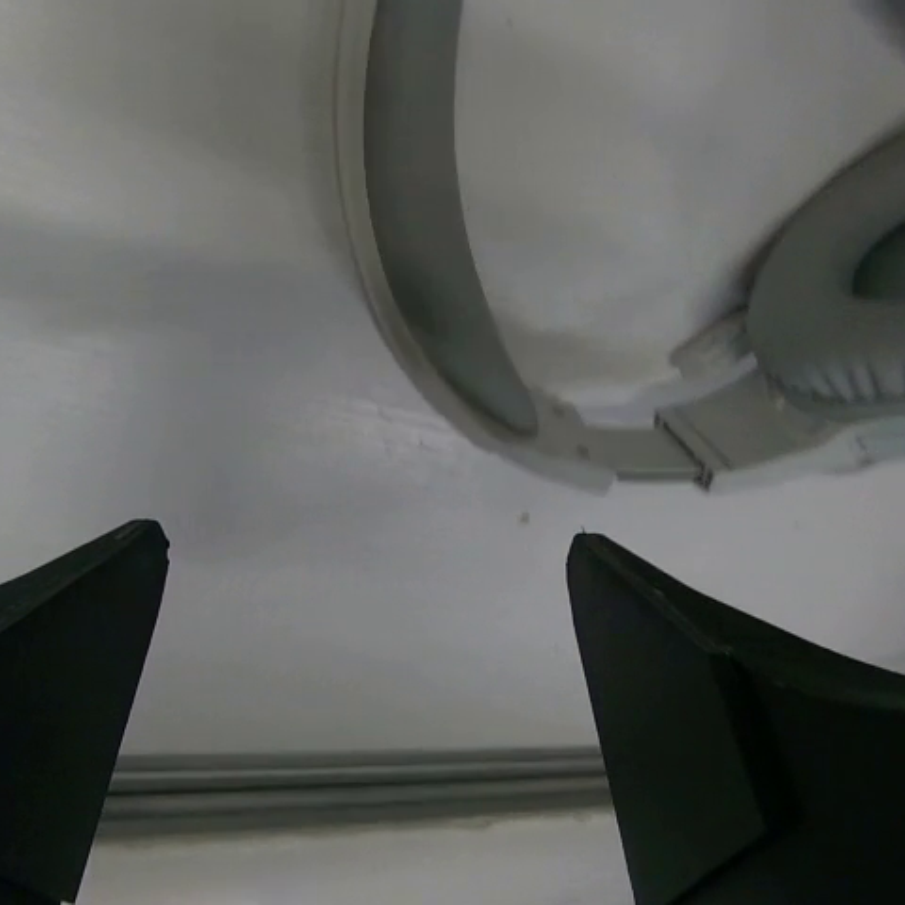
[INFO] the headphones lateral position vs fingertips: right 4.8 inches
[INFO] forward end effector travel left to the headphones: 2.4 inches
